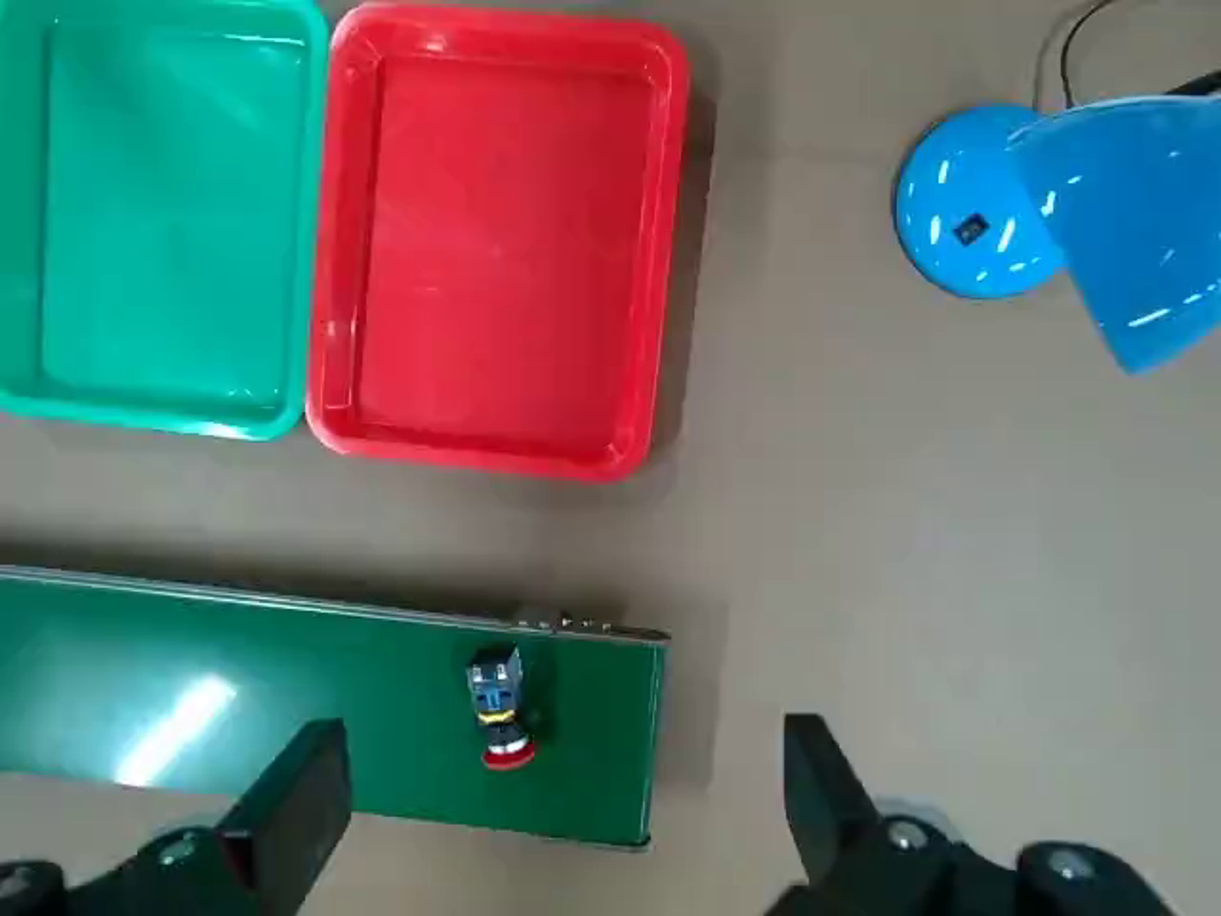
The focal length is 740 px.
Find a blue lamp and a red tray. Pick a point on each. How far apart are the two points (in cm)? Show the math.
Blue lamp: at (977, 224), depth ≈ 52.4 cm
Red tray: at (506, 144), depth ≈ 56.4 cm
Difference across the image ≈ 35.0 cm
Depth difference = 56.4 - 52.4 = 4.0 cm
Distance = √(difference across the image² + depth difference²) = √(35.0² + 4.0²) = 35.2 cm
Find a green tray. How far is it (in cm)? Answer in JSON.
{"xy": [163, 147], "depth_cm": 57.7}
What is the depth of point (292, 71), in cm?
56.6
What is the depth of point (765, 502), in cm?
58.0
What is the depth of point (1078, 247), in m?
0.26
